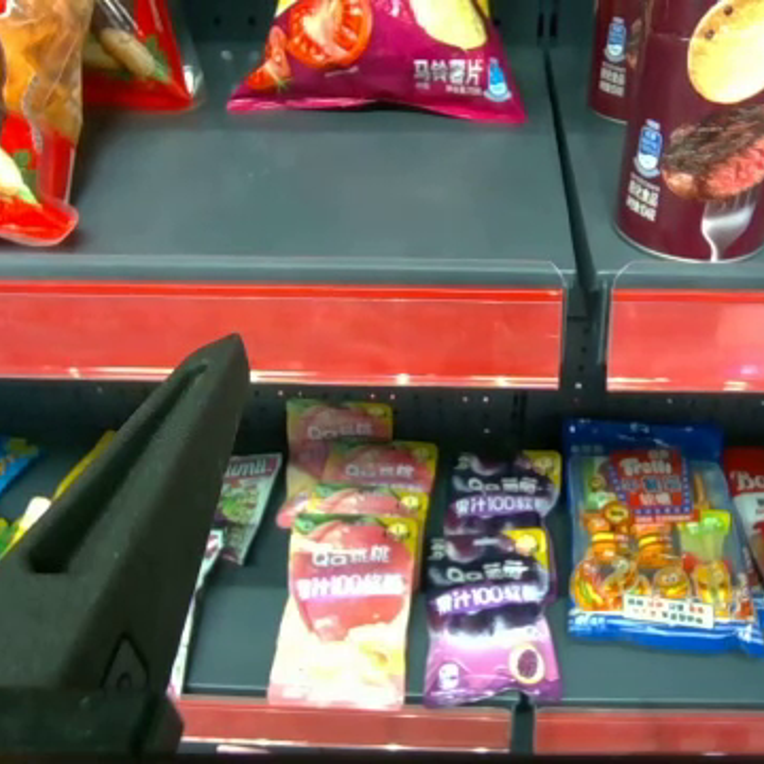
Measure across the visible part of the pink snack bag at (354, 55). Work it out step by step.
Real size ≈ 13.0 cm
Edges: (266, 52), (505, 62)
Size in the image = √((505 − 266)² + (62 − 52)²) = 239 px
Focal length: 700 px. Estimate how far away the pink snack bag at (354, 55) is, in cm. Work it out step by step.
Depth = focal length × real size / size in the image = 700 × 13.0 / 239 = 38.1 cm
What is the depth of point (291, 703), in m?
0.545
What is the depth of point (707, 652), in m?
0.573
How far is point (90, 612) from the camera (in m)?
0.072
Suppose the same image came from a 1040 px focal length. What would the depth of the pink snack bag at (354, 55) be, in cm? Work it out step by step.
Depth = focal length × real size / size in the image = 1040 × 13.0 / 239 = 56.6 cm
